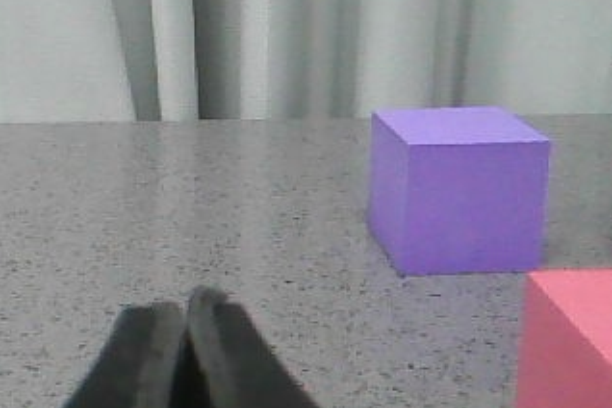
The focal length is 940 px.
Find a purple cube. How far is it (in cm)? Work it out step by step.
Position in the image: (459, 172)
Endpoints: (370, 191), (545, 191)
Size in pixels = 545 − 370 = 175 px
Actual size ≈ 8.0 cm
Depth = focal length × actual size / size in pixels = 940 × 8.0 / 175 = 43.0 cm
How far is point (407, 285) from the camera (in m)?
0.40
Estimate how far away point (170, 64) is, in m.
0.66
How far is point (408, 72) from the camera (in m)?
0.67
